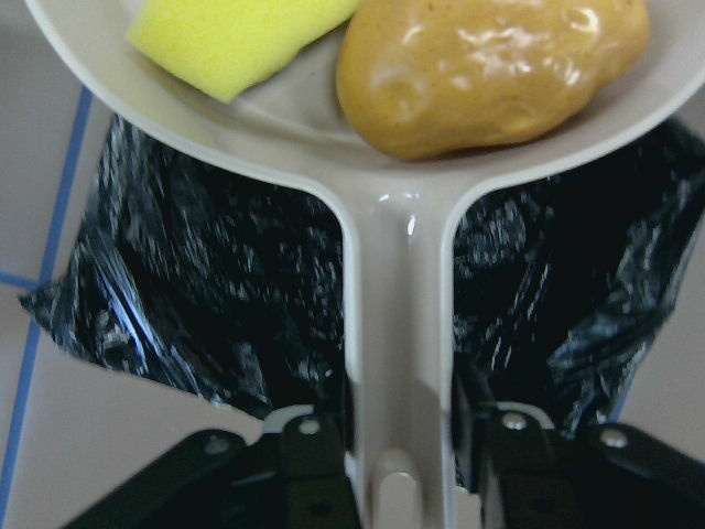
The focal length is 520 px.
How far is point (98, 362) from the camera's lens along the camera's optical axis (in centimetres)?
32.1

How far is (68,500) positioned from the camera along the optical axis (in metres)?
0.437

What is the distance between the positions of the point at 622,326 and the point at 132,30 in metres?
0.329

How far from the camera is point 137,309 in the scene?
0.320 m

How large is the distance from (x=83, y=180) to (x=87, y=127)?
4.0 centimetres

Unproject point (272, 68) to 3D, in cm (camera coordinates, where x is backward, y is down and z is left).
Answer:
(-17.1, -6.4, 2.9)

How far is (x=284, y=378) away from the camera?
12.89 inches

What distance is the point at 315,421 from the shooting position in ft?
0.381

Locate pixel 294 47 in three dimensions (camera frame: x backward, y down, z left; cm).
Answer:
(-16.7, -7.0, 2.2)

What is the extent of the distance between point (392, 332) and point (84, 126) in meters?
0.351

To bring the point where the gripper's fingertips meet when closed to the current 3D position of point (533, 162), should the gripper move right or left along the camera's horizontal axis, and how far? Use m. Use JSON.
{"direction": "right", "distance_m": 0.035}

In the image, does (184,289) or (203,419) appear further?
(203,419)

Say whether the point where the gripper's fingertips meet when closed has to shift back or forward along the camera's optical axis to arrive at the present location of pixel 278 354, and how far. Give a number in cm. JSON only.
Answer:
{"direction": "forward", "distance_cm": 17.4}

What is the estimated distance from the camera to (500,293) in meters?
0.364

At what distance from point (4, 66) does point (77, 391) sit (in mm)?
260

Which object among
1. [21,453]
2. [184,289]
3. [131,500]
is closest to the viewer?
[131,500]

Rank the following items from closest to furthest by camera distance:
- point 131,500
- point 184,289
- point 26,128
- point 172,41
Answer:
point 131,500 < point 172,41 < point 184,289 < point 26,128

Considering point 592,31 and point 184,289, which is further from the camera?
point 184,289

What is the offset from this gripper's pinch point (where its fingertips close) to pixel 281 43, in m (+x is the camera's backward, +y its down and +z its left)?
(-0.007, -0.109, 0.037)

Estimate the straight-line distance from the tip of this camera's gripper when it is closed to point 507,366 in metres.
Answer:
0.225

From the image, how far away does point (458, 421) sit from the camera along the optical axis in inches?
5.44

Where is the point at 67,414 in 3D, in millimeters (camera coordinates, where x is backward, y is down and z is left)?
(-427, 126, 244)

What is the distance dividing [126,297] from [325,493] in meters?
0.278

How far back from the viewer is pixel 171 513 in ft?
0.286

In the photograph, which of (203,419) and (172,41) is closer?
(172,41)

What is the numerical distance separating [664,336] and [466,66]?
363 mm

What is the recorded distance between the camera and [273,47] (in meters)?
0.166
